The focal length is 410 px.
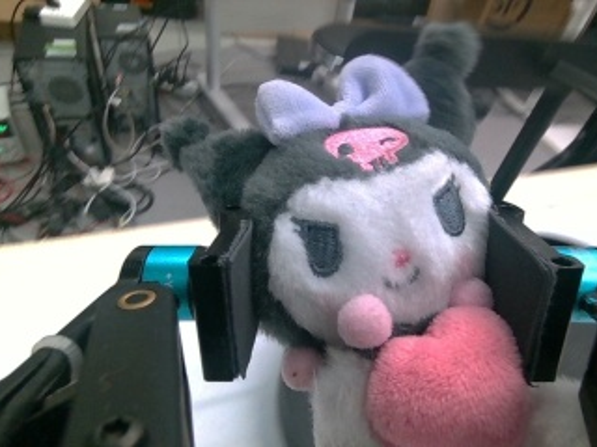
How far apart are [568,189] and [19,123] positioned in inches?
59.42

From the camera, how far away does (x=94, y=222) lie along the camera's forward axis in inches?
48.92

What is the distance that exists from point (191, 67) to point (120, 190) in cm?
80.2

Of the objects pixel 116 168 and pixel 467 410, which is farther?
pixel 116 168

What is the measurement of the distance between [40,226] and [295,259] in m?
1.358

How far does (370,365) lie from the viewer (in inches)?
3.16

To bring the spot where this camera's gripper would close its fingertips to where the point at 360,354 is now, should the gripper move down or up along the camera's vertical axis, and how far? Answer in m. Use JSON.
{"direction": "down", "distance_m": 0.020}

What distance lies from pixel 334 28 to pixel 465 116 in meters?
1.085

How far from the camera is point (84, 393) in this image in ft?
0.177

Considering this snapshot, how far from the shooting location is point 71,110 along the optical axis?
1.219 m

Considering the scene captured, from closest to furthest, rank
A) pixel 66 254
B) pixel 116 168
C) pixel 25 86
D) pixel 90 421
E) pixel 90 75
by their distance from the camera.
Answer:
pixel 90 421, pixel 66 254, pixel 25 86, pixel 90 75, pixel 116 168

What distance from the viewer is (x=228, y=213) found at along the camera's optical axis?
0.326ft

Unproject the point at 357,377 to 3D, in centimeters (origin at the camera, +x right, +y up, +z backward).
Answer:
(1.2, -3.1, -8.1)

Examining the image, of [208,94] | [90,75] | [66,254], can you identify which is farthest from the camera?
[208,94]

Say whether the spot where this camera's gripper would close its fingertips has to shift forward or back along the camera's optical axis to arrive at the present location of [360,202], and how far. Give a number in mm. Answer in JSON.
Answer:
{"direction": "back", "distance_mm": 27}

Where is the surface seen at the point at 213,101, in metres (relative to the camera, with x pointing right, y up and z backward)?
(-0.333, 0.487, -1.643)

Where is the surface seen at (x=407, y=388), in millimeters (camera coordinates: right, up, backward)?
(19, -29, -70)

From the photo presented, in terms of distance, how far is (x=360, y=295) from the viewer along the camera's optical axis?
0.083 metres

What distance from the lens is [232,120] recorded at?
1550 millimetres

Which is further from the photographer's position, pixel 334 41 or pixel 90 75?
pixel 90 75

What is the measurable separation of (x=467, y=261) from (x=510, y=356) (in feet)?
0.076

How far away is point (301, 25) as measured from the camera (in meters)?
1.736

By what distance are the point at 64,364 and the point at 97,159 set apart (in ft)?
4.679

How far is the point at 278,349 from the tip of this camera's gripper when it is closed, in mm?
165

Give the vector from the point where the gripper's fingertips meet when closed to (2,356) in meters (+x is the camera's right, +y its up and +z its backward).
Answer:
(-0.183, -0.067, -0.126)

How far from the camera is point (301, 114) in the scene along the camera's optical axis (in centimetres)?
10.2

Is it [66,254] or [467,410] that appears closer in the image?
[467,410]
